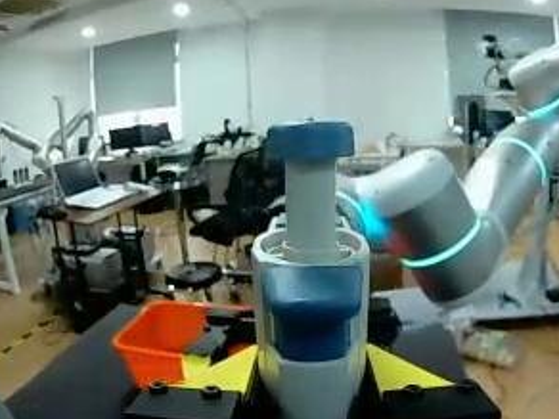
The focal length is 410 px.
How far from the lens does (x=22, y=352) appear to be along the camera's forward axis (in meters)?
1.877

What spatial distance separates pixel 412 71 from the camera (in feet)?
15.884

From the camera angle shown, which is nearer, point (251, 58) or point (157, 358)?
point (157, 358)

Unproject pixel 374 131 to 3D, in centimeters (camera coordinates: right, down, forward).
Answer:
(122.0, -101.4, 509.0)

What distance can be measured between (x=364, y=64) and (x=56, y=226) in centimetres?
421.2

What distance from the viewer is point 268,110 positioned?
5.231m

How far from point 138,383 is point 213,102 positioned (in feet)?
17.291

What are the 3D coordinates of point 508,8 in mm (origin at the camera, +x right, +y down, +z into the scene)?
(2897, -2581, 4145)

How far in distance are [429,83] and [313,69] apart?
5.037ft

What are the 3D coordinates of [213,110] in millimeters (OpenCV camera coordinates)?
(-928, -1376, 5494)

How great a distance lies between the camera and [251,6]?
450.1 centimetres

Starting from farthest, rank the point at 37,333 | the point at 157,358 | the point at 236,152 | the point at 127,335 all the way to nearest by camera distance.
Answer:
the point at 236,152
the point at 37,333
the point at 127,335
the point at 157,358

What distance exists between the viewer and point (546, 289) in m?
1.982

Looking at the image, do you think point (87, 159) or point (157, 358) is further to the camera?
point (87, 159)

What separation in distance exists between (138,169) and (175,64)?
5.244ft

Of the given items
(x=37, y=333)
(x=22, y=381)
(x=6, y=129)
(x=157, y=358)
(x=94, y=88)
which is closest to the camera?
(x=157, y=358)

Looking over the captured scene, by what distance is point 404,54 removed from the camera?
480.6 centimetres

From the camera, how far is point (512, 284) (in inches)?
84.35

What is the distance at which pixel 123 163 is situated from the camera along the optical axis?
5378mm

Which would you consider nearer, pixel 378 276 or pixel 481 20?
pixel 378 276

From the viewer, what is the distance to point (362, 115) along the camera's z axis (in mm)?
5073

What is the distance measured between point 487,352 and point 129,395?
1659mm

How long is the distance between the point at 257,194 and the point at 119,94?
13.095 ft
